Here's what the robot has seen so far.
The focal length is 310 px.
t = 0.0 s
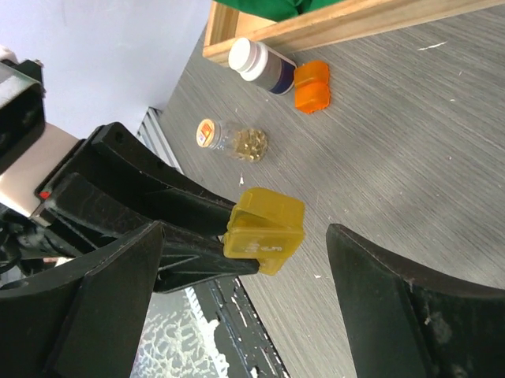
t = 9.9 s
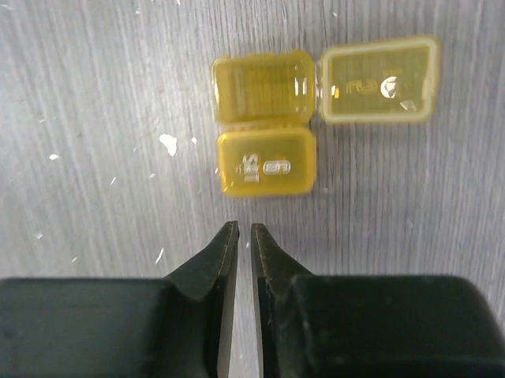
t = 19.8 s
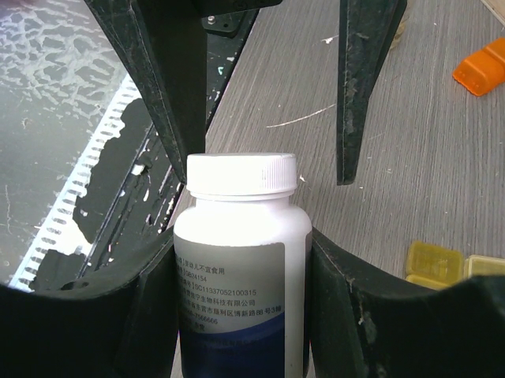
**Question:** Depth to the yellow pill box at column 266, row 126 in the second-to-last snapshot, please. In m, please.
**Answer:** It's 0.129m away.

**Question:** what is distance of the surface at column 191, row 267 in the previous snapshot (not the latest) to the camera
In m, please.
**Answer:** Estimated at 0.091m.

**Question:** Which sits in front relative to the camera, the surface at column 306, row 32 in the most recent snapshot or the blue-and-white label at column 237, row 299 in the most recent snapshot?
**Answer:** The closer one is the blue-and-white label at column 237, row 299 in the most recent snapshot.

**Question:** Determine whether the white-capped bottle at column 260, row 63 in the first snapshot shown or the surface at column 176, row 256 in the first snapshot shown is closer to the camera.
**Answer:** The surface at column 176, row 256 in the first snapshot shown is nearer the lens.

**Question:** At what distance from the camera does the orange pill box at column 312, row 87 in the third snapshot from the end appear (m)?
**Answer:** It's about 0.375m away.

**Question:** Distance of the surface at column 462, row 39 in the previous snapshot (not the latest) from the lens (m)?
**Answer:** The depth is 0.133m.

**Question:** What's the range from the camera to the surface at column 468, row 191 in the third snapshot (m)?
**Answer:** The depth is 0.288m.

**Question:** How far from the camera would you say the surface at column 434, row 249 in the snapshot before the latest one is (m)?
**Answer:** I'd estimate 0.164m.

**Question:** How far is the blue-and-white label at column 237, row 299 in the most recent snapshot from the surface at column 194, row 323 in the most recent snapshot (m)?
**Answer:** Around 0.019m, point to point.

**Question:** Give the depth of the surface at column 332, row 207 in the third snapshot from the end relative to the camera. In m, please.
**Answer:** 0.363m from the camera.

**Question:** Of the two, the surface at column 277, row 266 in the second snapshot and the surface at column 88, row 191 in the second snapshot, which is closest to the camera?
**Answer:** Should be the surface at column 277, row 266 in the second snapshot.

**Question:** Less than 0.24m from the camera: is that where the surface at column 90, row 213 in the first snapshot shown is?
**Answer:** yes

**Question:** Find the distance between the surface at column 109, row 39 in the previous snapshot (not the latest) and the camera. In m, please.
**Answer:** Somewhere near 0.141m.

